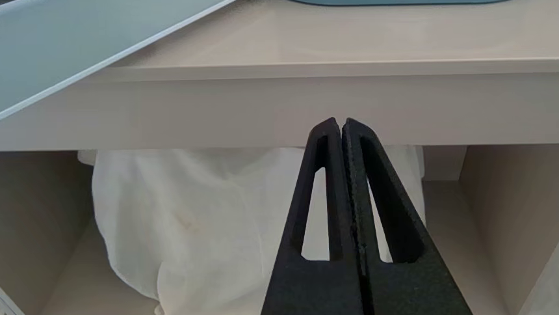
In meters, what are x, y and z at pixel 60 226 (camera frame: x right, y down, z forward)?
(-0.420, 0.132, 0.820)

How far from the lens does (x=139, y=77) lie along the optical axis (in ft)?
1.281

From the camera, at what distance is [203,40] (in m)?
0.416

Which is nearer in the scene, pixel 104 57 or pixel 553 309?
pixel 104 57

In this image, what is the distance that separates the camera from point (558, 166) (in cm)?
52.7

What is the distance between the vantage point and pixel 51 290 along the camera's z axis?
79.0 centimetres

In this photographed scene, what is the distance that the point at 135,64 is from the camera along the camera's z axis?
39.0cm

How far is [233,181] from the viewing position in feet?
2.039

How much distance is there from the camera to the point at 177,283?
718 mm

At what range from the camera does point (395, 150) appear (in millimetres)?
584

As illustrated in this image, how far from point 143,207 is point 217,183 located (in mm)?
129

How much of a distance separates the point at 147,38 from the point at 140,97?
0.197ft

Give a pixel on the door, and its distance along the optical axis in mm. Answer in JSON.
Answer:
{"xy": [51, 64], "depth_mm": 315}

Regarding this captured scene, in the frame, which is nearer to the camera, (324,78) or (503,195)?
(324,78)

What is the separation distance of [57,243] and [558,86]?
2.759 feet

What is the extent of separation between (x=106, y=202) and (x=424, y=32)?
1.696 ft

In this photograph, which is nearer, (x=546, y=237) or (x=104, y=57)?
(x=104, y=57)

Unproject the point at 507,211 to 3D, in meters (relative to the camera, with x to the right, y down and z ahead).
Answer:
(0.387, 0.091, 0.680)
